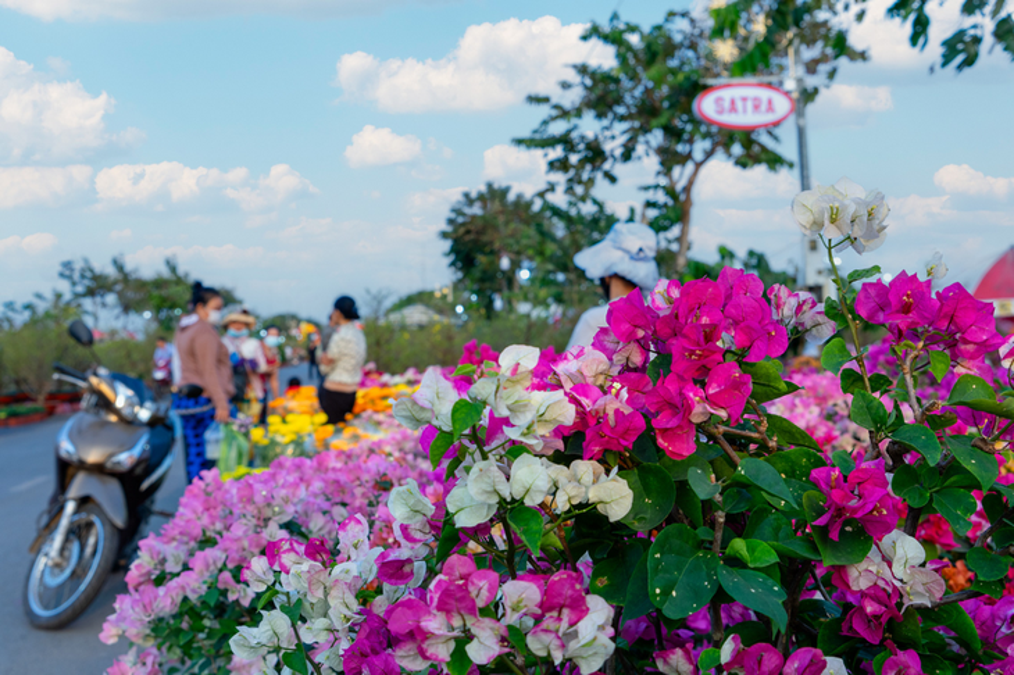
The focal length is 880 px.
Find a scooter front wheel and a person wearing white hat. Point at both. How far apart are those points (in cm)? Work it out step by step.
Scooter front wheel: at (71, 570), depth ≈ 371.6 cm
Person wearing white hat: at (616, 272), depth ≈ 316.9 cm
Offset across the image ≈ 254.5 cm
Depth offset = 371.6 - 316.9 = 54.7 cm
Total distance = √(offset across the image² + depth offset²) = √(254.5² + 54.7²) = 260.3 cm
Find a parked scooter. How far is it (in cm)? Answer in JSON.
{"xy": [97, 488], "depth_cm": 374.7}
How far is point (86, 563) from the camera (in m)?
3.72
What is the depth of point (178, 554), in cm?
230.8
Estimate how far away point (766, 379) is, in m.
1.62
